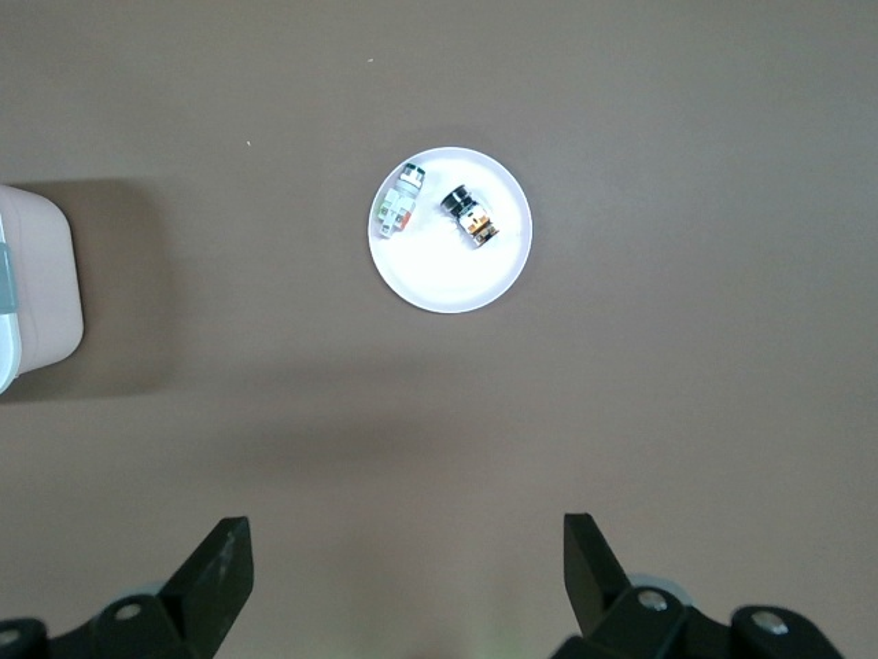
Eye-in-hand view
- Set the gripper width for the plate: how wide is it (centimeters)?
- 18.5 centimetres
